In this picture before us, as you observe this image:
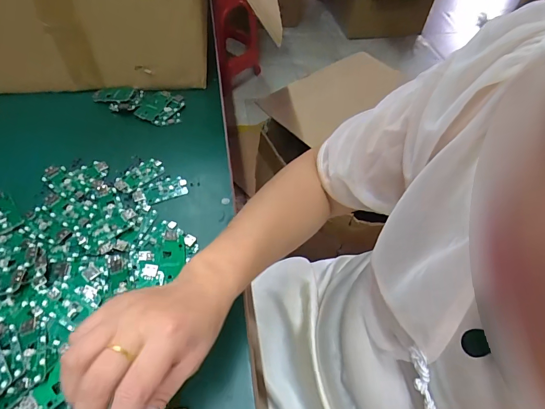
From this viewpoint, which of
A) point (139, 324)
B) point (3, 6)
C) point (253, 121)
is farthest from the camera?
point (253, 121)

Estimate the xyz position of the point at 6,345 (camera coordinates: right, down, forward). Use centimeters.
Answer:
(-23.4, 12.3, 31.7)

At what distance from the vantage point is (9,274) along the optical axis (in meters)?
0.355

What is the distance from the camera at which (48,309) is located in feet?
1.106

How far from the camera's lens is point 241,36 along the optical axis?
196.5cm

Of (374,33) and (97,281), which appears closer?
(97,281)

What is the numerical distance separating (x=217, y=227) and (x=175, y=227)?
4.8 centimetres

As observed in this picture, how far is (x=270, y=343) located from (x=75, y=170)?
342 mm

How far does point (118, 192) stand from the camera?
43.9 cm

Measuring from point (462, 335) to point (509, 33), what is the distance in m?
0.194

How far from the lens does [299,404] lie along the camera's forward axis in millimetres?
451

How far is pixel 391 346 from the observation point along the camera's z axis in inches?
12.31

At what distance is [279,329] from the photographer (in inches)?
19.52

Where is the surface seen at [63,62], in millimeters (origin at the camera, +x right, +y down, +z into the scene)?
(-295, -201, 512)

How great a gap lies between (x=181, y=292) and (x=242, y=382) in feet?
0.398

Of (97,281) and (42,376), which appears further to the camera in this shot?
(97,281)

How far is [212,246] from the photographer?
0.311 m

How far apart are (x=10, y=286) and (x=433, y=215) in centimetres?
37.7

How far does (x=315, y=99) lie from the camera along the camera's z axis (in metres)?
0.942

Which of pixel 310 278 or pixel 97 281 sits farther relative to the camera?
pixel 310 278

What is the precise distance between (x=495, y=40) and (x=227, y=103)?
1637 mm

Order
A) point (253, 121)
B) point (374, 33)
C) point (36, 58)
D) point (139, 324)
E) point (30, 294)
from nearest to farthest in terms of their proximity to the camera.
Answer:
point (139, 324)
point (30, 294)
point (36, 58)
point (253, 121)
point (374, 33)

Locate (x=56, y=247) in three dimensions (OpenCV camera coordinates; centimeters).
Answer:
(-23.3, 4.6, 39.0)
